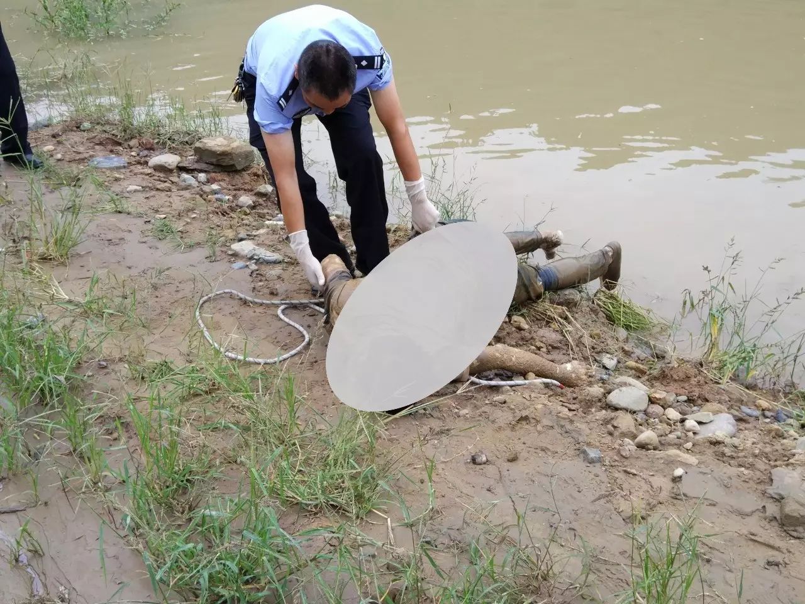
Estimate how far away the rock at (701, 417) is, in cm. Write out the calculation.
Endpoints: (685, 418), (713, 415)
Physical size ≈ 9.8 cm
Apparent size = √((713 − 685)² + (418 − 415)²) = 28 px
Focal length ≈ 690 px
Depth = focal length × physical size / apparent size = 690 × 9.8 / 28 = 241.5 cm
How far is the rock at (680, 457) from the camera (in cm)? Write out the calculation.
Endpoints: (659, 451), (698, 463)
Physical size ≈ 12.6 cm
Apparent size = √((698 − 659)² + (463 − 451)²) = 41 px
Depth = focal length × physical size / apparent size = 690 × 12.6 / 41 = 212.0 cm
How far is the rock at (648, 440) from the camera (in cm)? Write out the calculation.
Endpoints: (634, 442), (659, 442)
Physical size ≈ 8.1 cm
Apparent size = 659 − 634 = 25 px
Depth = focal length × physical size / apparent size = 690 × 8.1 / 25 = 223.6 cm
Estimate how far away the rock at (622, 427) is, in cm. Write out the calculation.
Endpoints: (624, 412), (624, 436)
Physical size ≈ 8.0 cm
Apparent size = 436 − 412 = 24 px
Depth = focal length × physical size / apparent size = 690 × 8.0 / 24 = 230.0 cm
